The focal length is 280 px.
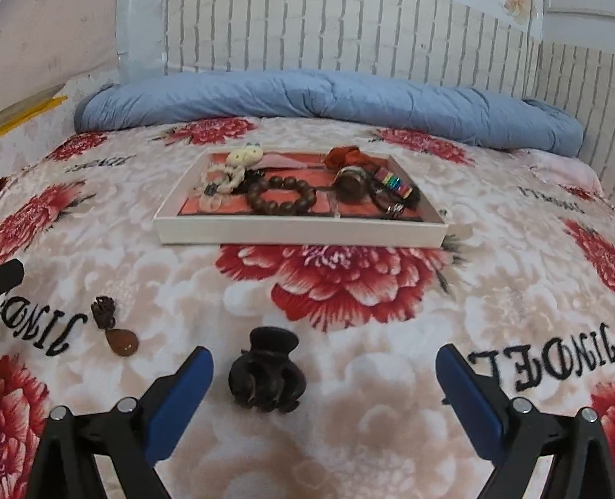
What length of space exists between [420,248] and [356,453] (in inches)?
9.52

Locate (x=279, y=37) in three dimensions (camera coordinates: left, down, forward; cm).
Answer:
(13.7, -93.0, 96.5)

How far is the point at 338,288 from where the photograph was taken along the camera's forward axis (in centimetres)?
25.9

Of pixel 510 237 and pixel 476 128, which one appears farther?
pixel 476 128

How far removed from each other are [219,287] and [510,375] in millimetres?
276

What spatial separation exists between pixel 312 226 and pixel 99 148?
81.9 cm

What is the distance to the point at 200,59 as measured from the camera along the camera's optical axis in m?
1.02

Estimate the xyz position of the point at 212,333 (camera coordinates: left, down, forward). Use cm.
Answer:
(7.7, 6.6, 21.0)

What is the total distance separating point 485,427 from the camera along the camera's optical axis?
0.06 m

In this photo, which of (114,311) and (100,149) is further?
(100,149)

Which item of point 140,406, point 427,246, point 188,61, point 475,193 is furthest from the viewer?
point 188,61

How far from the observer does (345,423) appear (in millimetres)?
155

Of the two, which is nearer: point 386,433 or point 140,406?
point 140,406

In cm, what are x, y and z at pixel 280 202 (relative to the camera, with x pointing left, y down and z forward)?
(3.6, -6.2, 36.9)

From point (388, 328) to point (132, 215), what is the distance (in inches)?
13.87

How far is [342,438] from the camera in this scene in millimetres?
146

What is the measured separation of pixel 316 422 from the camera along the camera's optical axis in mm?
156

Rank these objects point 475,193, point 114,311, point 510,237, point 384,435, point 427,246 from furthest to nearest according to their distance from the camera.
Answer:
point 475,193 → point 510,237 → point 427,246 → point 114,311 → point 384,435

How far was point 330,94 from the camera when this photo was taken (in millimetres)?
758

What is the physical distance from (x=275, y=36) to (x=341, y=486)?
4.516ft

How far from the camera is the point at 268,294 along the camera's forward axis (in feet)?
0.81

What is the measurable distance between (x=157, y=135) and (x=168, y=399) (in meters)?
0.82

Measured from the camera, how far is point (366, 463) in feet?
0.43
